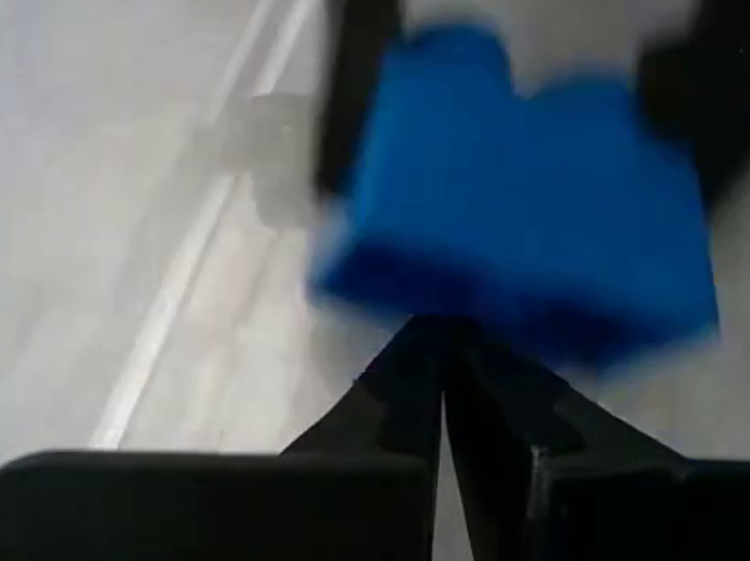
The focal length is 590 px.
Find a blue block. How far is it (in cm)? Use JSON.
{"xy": [529, 224], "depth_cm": 9.3}
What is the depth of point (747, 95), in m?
0.107
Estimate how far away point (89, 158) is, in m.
0.142
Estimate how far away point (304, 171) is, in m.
0.146
